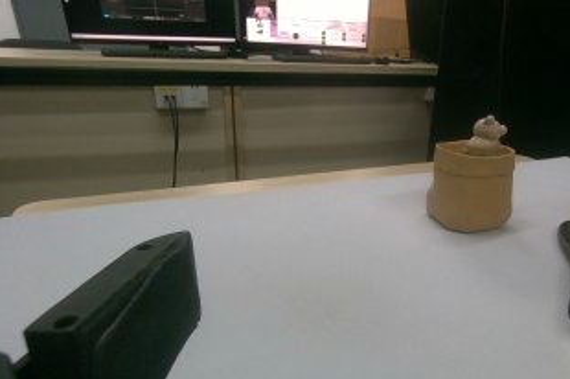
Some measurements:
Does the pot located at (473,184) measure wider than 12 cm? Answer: No.
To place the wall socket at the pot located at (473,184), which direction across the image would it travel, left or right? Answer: Right.
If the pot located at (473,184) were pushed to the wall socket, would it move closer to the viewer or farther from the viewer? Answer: Farther.
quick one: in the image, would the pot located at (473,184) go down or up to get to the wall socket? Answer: Up.
